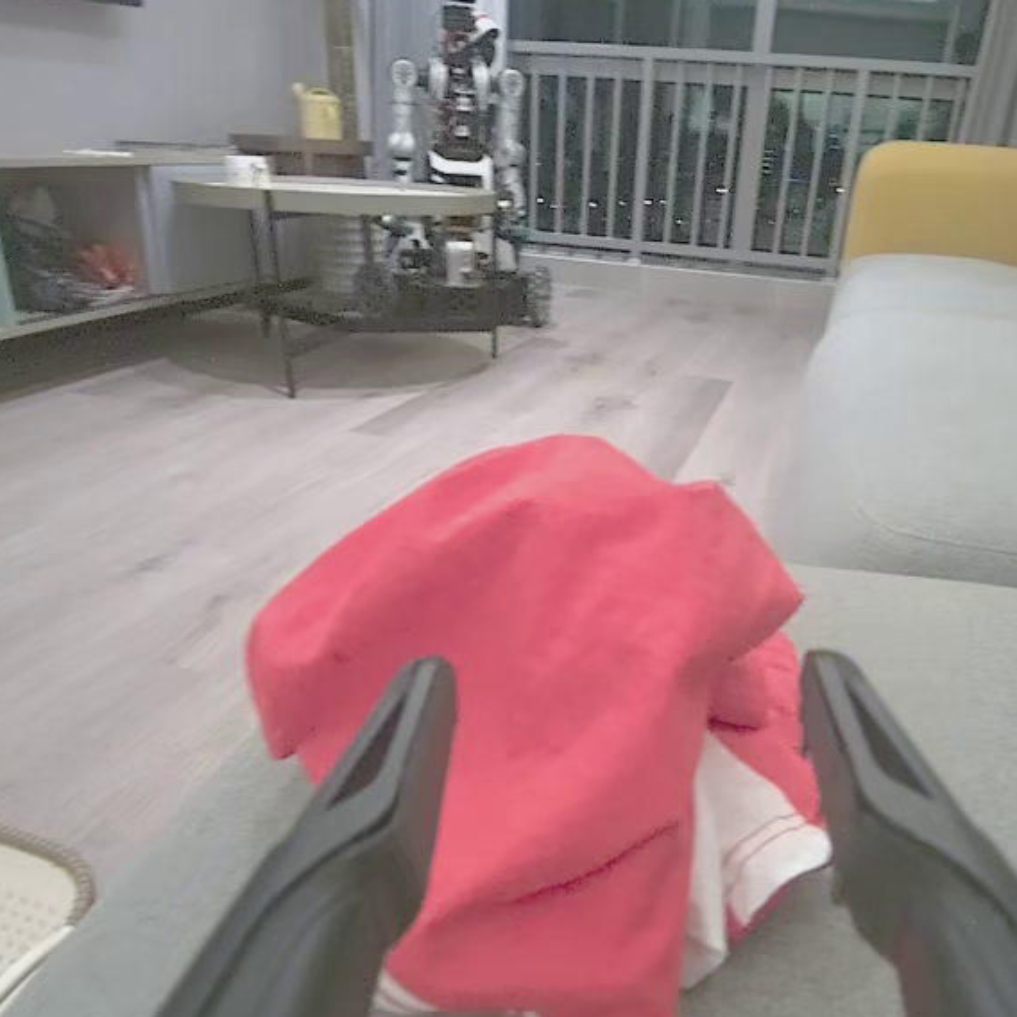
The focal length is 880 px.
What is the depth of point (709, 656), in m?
0.24
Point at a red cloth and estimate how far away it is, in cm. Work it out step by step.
Location: (586, 579)
Edge pixels: (433, 478), (682, 948)
Size in the image = √((682 − 433)² + (948 − 478)²) = 532 px
Real size ≈ 15.6 cm
Depth = focal length × real size / size in the image = 880 × 15.6 / 532 = 25.8 cm
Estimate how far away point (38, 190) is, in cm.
223.8
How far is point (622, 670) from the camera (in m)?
0.23
